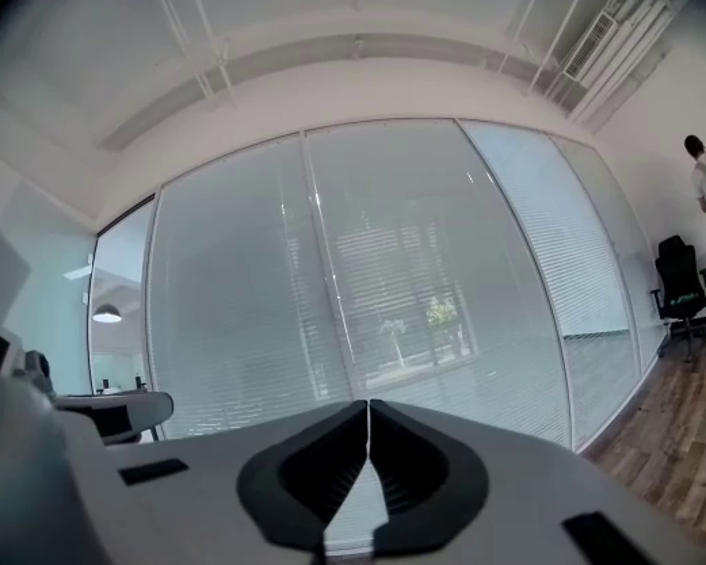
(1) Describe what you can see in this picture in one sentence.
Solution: Beyond a black-tipped gripper is an office room with a wall of glass panels and blinds, an office chair and a partly visible person on the right, and exposed pipes along the white ceiling.
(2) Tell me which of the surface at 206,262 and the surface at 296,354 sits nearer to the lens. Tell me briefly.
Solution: The surface at 296,354 sits closer.
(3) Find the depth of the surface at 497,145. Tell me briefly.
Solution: About 46.1 in from the camera.
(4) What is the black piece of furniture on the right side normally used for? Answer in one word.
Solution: Sitting
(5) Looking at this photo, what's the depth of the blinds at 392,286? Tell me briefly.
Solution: I'd say 36.6 in.
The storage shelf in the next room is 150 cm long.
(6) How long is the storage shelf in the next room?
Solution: 150 cm
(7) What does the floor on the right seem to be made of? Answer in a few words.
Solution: Wood or wood-look planks
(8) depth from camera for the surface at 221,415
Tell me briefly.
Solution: I'd say 31.5 in.
